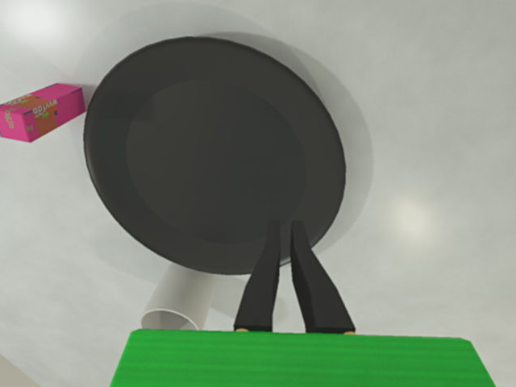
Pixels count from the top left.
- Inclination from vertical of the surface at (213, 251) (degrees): 72 deg
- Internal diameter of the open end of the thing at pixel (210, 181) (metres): 0.222 meters
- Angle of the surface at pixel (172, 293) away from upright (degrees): 1 deg
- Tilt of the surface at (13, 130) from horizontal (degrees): 0 deg
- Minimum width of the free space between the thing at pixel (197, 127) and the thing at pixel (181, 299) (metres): 0.006 meters
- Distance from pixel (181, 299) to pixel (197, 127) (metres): 0.164 meters
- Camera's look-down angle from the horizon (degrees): 57 deg
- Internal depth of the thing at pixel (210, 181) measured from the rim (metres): 0.013 meters
